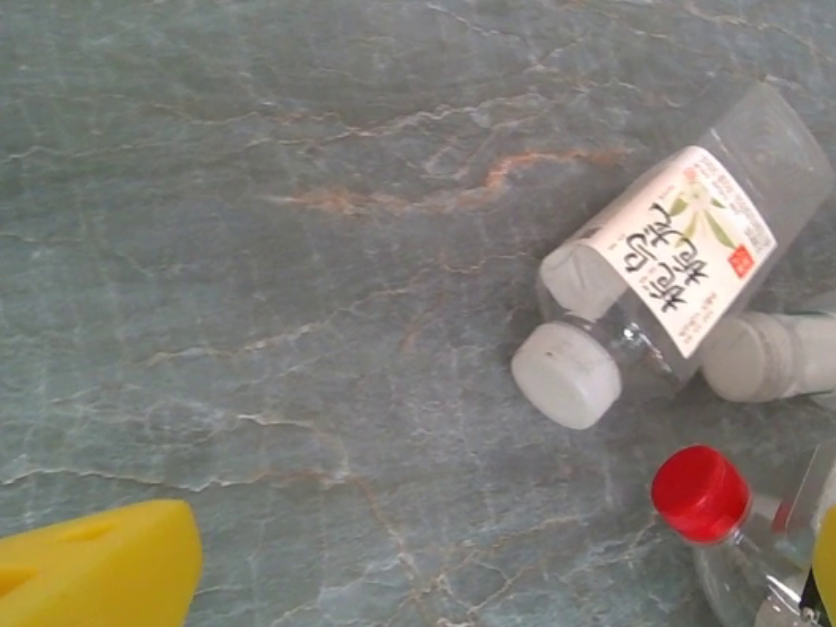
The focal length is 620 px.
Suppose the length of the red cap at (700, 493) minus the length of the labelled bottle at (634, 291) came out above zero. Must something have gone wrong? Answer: Yes
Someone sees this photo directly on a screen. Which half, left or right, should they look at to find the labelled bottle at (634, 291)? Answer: Right
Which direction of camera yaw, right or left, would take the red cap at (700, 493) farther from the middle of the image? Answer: Left
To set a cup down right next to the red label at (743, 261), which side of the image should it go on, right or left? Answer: Right
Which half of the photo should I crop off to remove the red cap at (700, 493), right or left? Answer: Right
